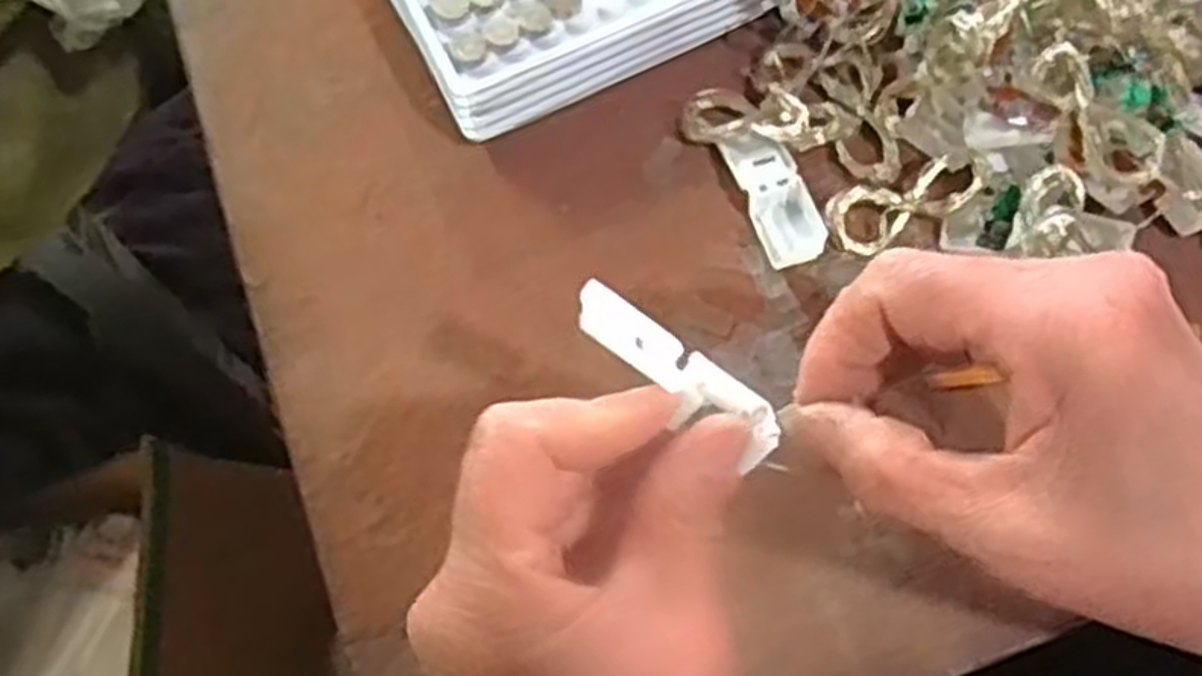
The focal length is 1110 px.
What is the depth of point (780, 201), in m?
0.35
